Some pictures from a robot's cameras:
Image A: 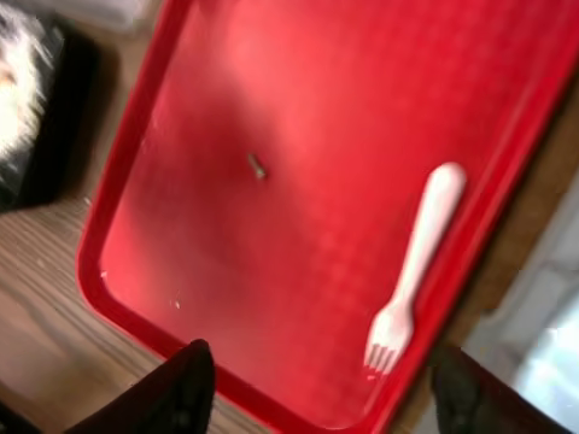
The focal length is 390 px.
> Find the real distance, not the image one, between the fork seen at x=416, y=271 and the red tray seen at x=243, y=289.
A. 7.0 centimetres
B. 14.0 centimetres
B
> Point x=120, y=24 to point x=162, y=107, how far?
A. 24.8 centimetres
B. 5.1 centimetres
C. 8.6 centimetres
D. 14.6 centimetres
C
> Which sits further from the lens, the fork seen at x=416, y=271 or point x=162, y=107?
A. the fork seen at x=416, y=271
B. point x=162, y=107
B
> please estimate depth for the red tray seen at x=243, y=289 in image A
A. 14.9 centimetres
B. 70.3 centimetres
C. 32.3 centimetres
C
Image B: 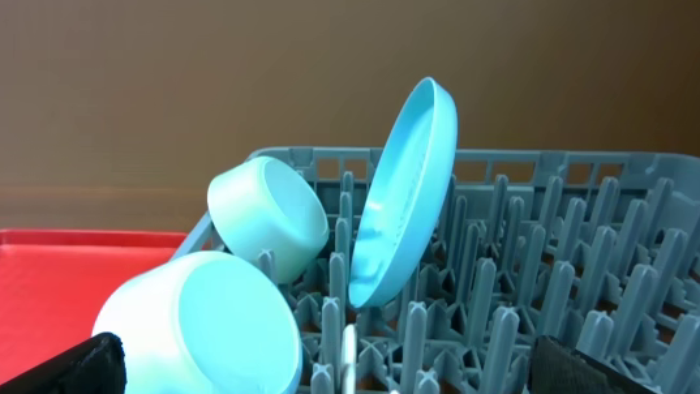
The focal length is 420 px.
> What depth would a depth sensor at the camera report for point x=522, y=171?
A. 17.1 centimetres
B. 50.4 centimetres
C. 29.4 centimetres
B
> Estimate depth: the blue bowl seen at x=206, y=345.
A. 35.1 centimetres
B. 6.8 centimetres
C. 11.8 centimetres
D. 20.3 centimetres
D
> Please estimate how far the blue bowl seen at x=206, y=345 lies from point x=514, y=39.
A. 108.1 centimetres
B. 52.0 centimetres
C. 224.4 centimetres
B
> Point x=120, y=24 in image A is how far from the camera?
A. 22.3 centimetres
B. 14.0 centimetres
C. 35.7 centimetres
C
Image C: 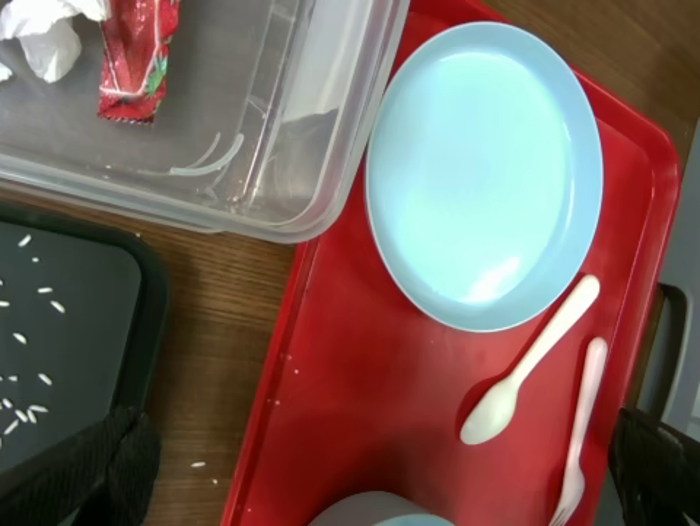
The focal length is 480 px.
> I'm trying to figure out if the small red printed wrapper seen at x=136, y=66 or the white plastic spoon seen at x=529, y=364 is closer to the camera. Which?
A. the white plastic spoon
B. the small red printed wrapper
B
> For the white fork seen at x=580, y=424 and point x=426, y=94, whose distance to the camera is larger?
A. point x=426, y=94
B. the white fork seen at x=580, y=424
B
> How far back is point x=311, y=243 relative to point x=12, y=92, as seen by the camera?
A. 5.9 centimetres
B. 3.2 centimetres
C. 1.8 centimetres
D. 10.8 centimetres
A
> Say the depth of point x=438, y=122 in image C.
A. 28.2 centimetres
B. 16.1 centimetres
A
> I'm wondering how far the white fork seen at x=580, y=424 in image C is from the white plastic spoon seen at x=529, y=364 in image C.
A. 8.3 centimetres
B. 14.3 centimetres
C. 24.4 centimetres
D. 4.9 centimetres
A
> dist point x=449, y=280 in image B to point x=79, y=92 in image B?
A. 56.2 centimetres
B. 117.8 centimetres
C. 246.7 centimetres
A
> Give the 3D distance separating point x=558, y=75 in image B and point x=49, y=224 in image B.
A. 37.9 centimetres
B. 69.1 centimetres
B
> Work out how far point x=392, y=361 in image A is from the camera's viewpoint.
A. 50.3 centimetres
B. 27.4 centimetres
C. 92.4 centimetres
B
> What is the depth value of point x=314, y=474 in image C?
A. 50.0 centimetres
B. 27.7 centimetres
B
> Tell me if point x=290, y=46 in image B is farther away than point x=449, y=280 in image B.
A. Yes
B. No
A
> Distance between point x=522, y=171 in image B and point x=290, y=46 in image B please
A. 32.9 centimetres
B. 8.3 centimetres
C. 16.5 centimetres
A
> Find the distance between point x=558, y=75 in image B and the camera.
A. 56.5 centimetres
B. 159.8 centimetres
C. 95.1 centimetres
A
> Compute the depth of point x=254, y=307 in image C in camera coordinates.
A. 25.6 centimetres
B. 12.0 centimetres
A
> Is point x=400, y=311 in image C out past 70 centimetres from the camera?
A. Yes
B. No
B
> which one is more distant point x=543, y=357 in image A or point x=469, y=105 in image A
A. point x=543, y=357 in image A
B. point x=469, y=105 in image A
B
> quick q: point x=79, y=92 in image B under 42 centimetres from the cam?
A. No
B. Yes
A
